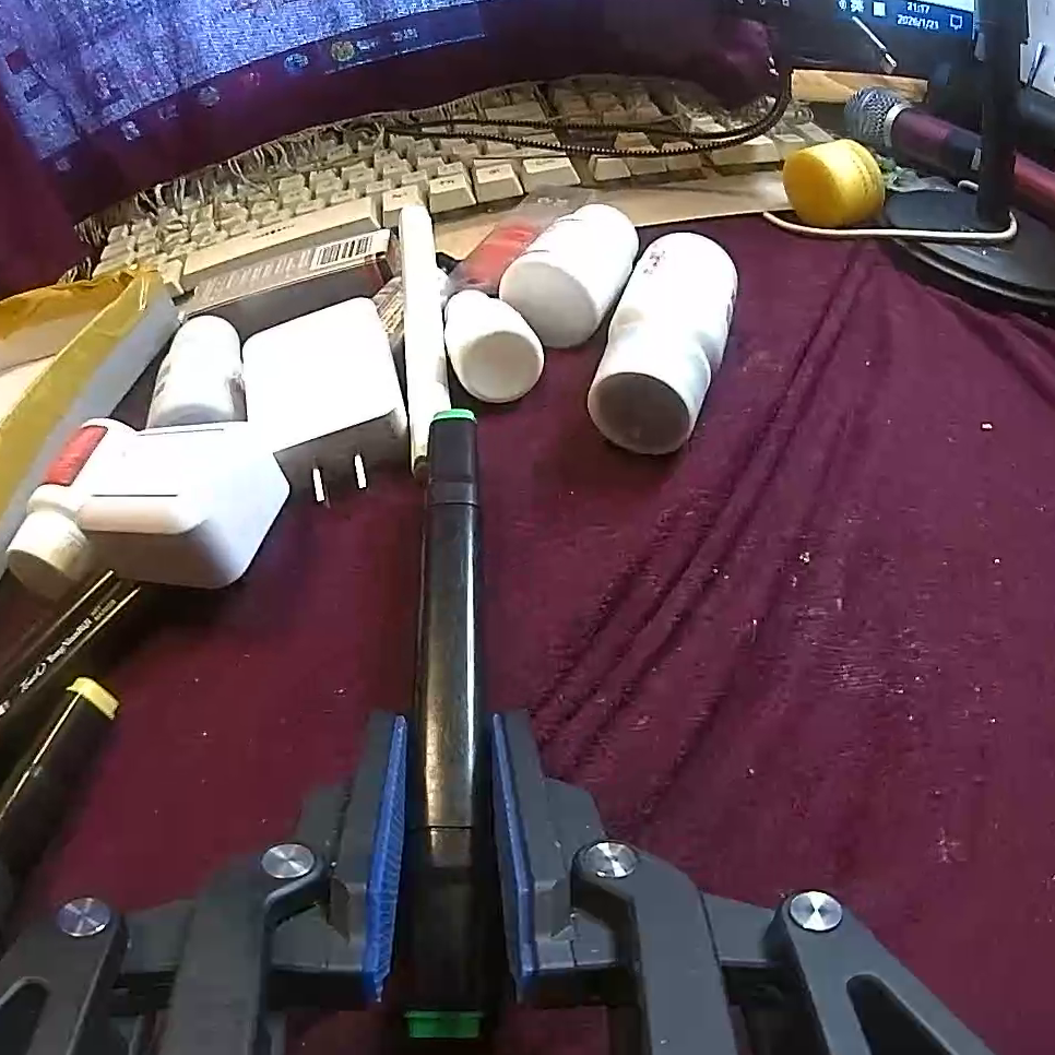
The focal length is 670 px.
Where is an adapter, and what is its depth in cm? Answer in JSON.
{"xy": [323, 386], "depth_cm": 18.7}
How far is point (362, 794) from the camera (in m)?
0.094
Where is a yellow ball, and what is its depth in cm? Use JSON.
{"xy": [831, 181], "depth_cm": 22.1}
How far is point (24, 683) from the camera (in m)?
0.154
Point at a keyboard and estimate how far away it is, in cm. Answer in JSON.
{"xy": [477, 158], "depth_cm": 30.1}
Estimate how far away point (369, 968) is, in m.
0.065
